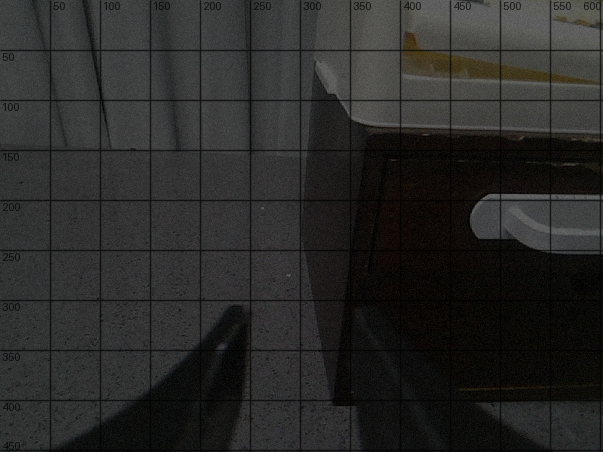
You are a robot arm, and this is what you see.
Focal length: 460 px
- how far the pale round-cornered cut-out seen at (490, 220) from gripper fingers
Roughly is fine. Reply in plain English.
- Looks like 20 cm.
